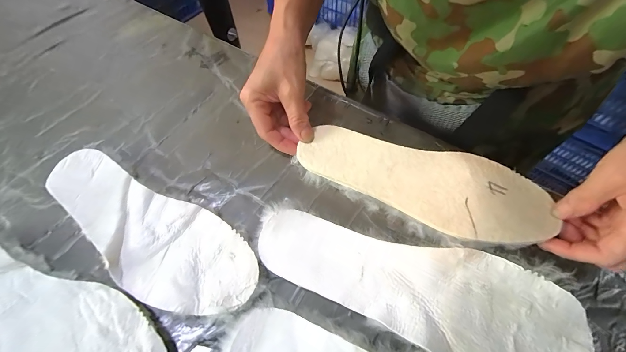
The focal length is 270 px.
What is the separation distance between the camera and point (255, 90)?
27.3 centimetres

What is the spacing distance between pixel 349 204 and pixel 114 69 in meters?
0.394

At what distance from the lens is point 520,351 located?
0.197 metres

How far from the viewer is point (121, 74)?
386mm

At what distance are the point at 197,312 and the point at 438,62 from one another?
29.3 cm

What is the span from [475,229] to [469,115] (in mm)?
142

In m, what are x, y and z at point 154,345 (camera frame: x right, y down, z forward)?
(-0.121, 0.130, 0.206)

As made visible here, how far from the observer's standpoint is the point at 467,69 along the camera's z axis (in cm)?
22.1

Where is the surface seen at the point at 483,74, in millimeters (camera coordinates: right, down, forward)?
(140, -83, 220)

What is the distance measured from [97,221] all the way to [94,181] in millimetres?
50

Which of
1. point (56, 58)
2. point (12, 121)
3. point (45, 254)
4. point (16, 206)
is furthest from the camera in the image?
point (56, 58)

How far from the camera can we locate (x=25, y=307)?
0.221 metres

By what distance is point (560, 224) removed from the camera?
245 mm

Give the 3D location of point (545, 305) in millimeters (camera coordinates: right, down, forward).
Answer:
(182, 101, 211)

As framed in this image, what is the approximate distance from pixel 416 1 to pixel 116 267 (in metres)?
0.317

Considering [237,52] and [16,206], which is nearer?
[16,206]

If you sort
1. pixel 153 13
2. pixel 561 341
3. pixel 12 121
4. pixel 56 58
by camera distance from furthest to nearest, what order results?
pixel 153 13, pixel 56 58, pixel 12 121, pixel 561 341

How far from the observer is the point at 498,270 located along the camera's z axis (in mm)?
224

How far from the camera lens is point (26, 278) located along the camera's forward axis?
0.231 m

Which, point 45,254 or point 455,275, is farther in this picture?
point 45,254

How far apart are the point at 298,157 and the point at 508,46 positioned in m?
0.197

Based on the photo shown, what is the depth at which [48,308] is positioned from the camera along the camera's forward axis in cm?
22.0

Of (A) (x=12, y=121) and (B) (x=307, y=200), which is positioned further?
(A) (x=12, y=121)
